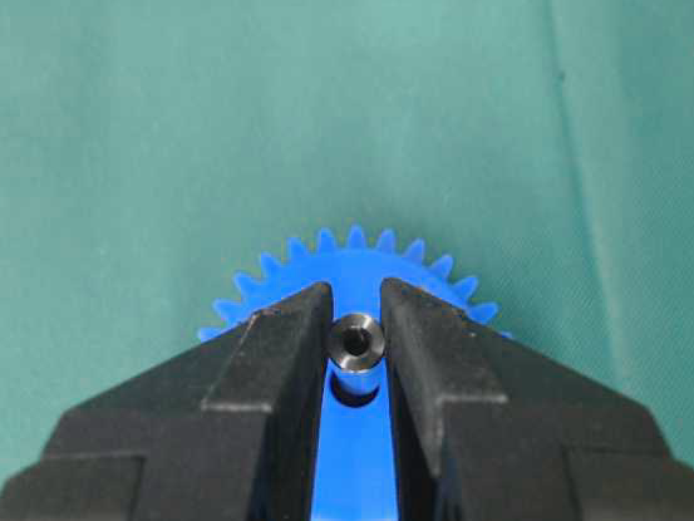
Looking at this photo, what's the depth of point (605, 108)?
27cm
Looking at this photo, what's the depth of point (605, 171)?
26cm
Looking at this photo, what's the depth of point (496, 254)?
26cm
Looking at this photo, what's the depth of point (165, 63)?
28cm
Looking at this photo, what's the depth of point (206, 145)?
27cm
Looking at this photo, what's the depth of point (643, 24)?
28cm
